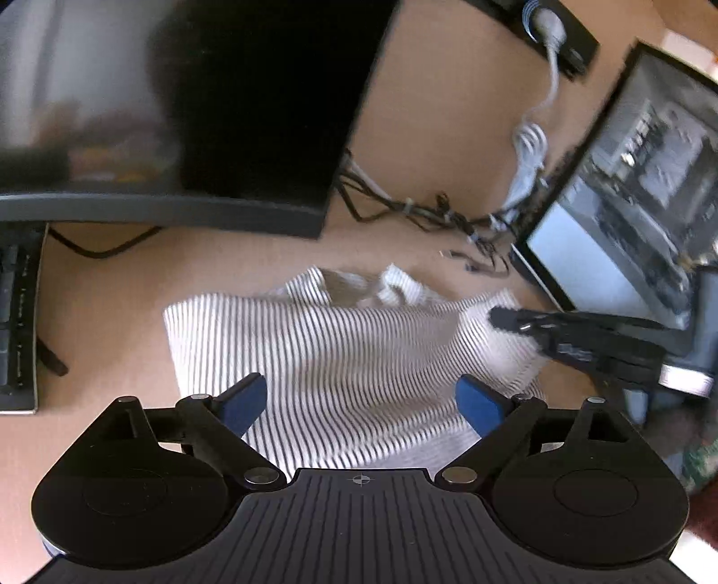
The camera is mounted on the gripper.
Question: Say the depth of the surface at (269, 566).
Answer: It's roughly 0.036 metres from the lens.

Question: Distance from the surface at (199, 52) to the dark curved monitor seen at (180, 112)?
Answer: Approximately 0.030 metres.

